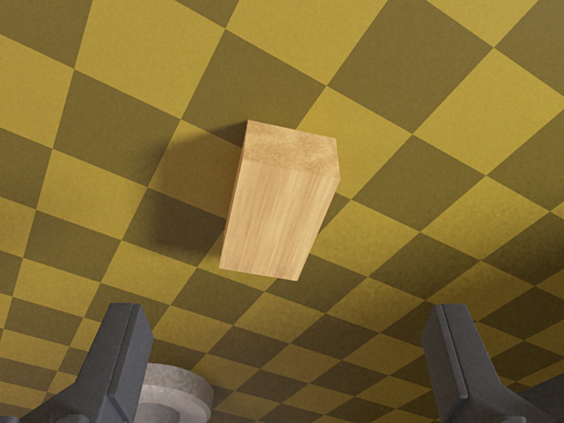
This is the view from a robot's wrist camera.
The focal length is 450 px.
<question>What's the depth to the block at (278, 200)? A rough figure will do.</question>
<answer>roughly 7 inches</answer>
<question>What's the depth to pixel (236, 161)? A rough figure will do.</question>
<answer>roughly 8 inches</answer>
<question>What's the depth to pixel (200, 275)? A rough figure will do.</question>
<answer>roughly 10 inches</answer>
<question>What's the depth to pixel (438, 269)? A rough figure will do.</question>
<answer>roughly 10 inches</answer>
<question>What's the depth to pixel (98, 52)? A rough figure will do.</question>
<answer>roughly 7 inches</answer>
<question>What's the depth to pixel (55, 193)? A rough figure will do.</question>
<answer>roughly 9 inches</answer>
<question>How much distance separates the camera from pixel (37, 161)? A rough figure will do.</question>
<answer>roughly 8 inches</answer>
<question>Pixel (419, 361) — depth? A rough figure will do.</question>
<answer>roughly 13 inches</answer>
